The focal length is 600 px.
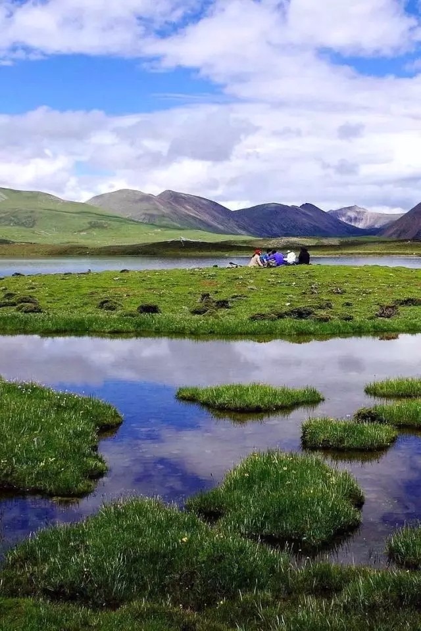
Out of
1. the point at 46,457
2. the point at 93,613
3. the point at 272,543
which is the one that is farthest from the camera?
the point at 46,457

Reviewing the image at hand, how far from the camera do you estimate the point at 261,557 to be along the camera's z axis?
9727 millimetres

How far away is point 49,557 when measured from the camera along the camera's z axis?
9.70 metres

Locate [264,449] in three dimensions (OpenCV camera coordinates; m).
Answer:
(1.45, 3.57, 15.91)

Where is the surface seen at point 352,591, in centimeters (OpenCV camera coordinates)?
(205, 399, 862)

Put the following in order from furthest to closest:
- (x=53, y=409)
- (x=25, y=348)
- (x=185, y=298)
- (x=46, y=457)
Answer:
(x=185, y=298) → (x=25, y=348) → (x=53, y=409) → (x=46, y=457)

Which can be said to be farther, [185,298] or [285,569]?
[185,298]

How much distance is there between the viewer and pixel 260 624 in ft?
26.4

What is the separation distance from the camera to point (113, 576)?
9125mm

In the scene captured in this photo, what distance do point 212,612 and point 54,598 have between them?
2.37 m

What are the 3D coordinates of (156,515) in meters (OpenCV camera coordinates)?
(-0.99, 3.70, 11.03)

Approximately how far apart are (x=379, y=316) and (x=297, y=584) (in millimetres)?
33352

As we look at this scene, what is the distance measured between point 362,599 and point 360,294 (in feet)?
148

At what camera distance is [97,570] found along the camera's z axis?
9.21 m

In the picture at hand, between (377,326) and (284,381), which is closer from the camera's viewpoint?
(284,381)

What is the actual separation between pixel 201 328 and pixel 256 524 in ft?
84.4

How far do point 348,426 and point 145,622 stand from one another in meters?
10.2

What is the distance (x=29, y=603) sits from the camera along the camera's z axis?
8336 mm

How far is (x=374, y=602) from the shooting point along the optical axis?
27.4 feet

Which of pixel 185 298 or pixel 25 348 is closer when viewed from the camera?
pixel 25 348

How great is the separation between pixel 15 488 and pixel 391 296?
42.9 metres

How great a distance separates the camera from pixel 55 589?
8992 mm

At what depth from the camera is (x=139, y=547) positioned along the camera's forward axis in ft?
32.4
